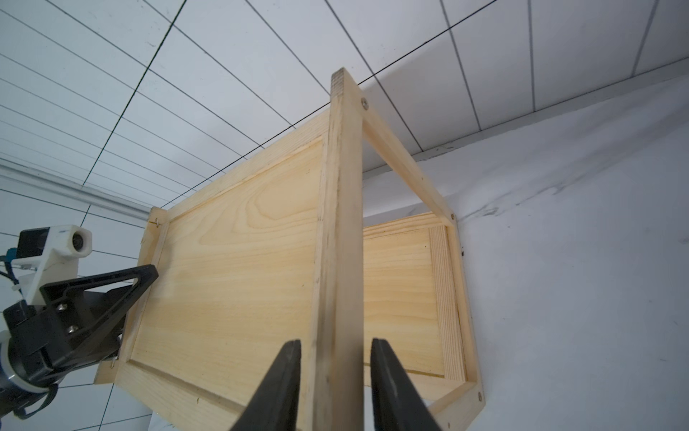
Relative to the camera, the spot at pixel 494,208 sits at a depth of 0.27m.
Along the camera's viewing axis, the shelf at 242,280 is 0.17m out.
The spot at pixel 532,108 is at a depth of 0.29m.
Taking depth into account, the shelf at 242,280 and the spot at pixel 57,252 are 0.19m apart.
In camera coordinates, the spot at pixel 134,322 has a depth of 0.26m.
The camera's distance to the spot at pixel 415,46 comes out to 0.24m.
Between the spot at pixel 417,30 and the spot at pixel 102,255, the one that comes first in depth is the spot at pixel 417,30.
